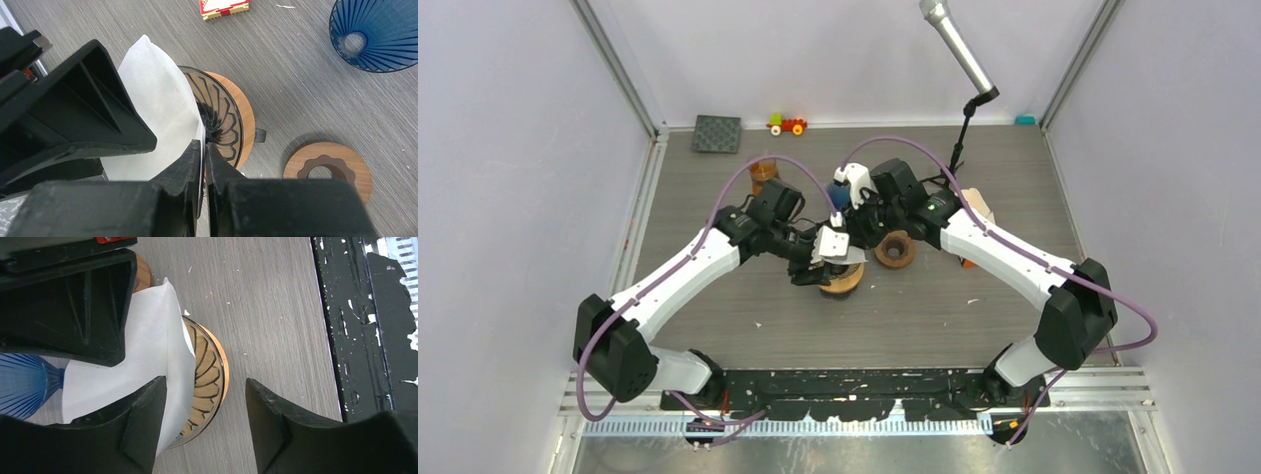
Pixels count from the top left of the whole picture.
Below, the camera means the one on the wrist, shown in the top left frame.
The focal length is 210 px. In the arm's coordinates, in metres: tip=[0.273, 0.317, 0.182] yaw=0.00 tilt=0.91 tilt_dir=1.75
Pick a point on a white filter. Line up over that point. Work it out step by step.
White filter: pixel (157, 108)
Where the gripper would land: (230, 135)
Offset right in the picture ~ -0.029 m
Offset up in the picture ~ 0.027 m
Picture right, in the arm's axes = (cos(yaw), sin(yaw)) = (cos(0.00), sin(0.00)) = (1.000, 0.000)
Picture up, in the arm's axes = (-sin(yaw), cos(yaw)) = (0.000, 1.000)
Move = offset right * picture right + offset up * picture up = -0.029 * (1.000, 0.000) + 0.027 * (0.000, 1.000) = (-0.029, 0.027) m
Target = tip + move = (0.273, 0.317) + (-0.029, 0.027) = (0.244, 0.344) m
Distance to move = sqrt((-0.029)**2 + 0.027**2) = 0.040 m
Lined up before the move (within 0.02 m)? 0.040 >= 0.02, so no
